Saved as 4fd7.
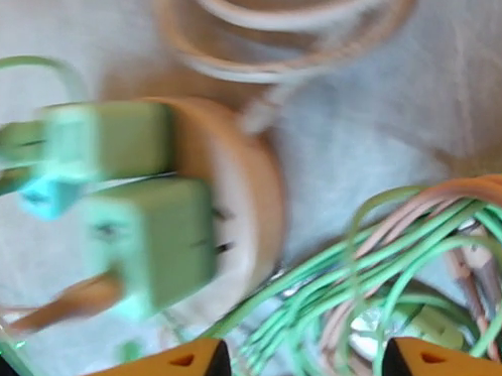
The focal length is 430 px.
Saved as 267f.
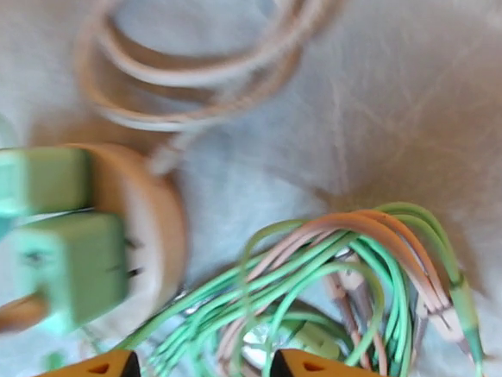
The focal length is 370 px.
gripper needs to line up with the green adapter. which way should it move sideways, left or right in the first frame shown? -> left
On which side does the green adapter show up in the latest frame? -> left
